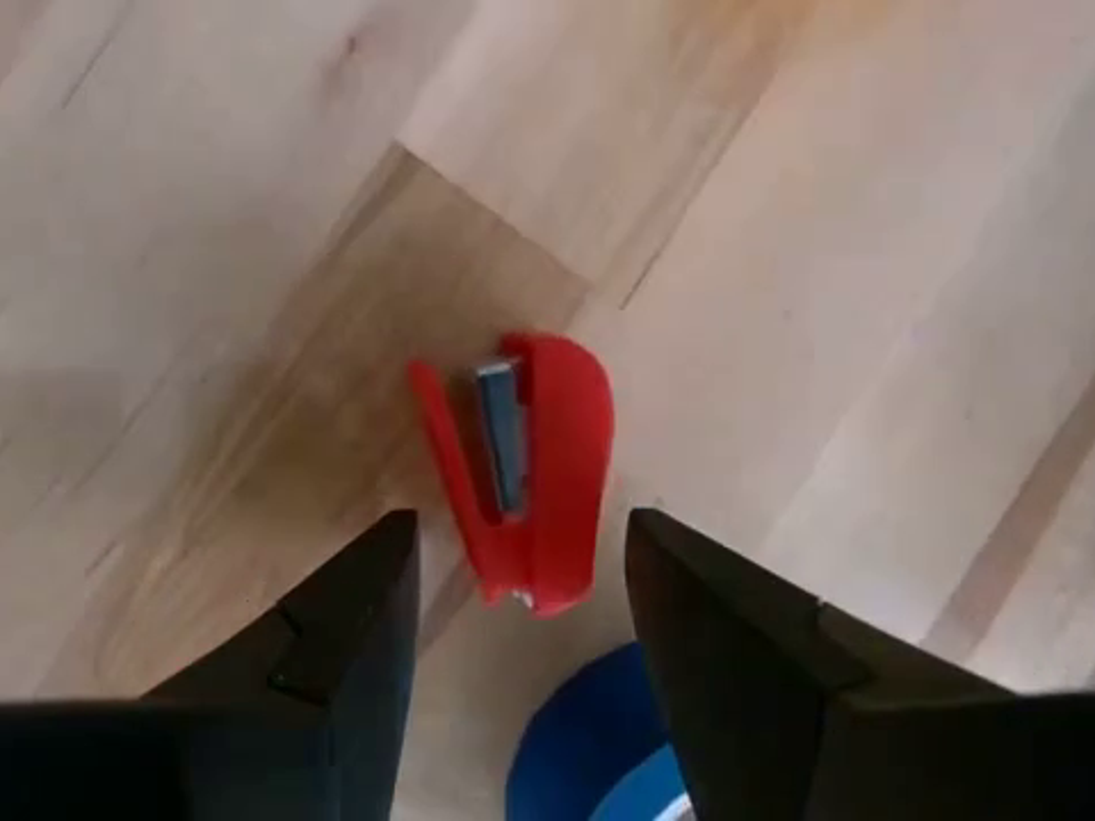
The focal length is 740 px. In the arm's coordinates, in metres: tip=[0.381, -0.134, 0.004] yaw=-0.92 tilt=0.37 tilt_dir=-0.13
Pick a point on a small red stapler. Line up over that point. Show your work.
Small red stapler: at (523, 493)
Where the gripper would land: (531, 539)
Offset right in the image ≈ -0.003 m
Offset up in the image ≈ 0.009 m
Image right, in the arm's axes = (cos(yaw), sin(yaw)) = (cos(-0.92), sin(-0.92)) = (0.606, -0.796)
Image up, in the arm's axes = (-sin(yaw), cos(yaw)) = (0.796, 0.606)
Move = offset right × image right + offset up × image up = -0.003 × (0.606, -0.796) + 0.009 × (0.796, 0.606) = (0.005, 0.008) m
New position = tip + move = (0.381, -0.134) + (0.005, 0.008) = (0.386, -0.126) m
Distance to move = √(0.005² + 0.008²) = 0.009 m
Lined up already (within 0.02 m)? 0.009 < 0.02, so yes
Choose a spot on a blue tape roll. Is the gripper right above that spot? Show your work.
Blue tape roll: at (598, 742)
Where the gripper would land: (531, 539)
Offset right in the image ≈ 0.011 m
Offset up in the image ≈ -0.031 m
Image right, in the arm's axes = (cos(yaw), sin(yaw)) = (cos(-0.92), sin(-0.92)) = (0.606, -0.796)
Image up, in the arm's axes = (-sin(yaw), cos(yaw)) = (0.796, 0.606)
Move = offset right × image right + offset up × image up = 0.011 × (0.606, -0.796) + (-0.031) × (0.796, 0.606) = (-0.018, -0.028) m
New position = tip + move = (0.381, -0.134) + (-0.018, -0.028) = (0.363, -0.162) m
Distance to move = √((-0.018)² + (-0.028)²) = 0.033 m
Lined up (within 0.02 m)? 0.033 ≥ 0.02, so no
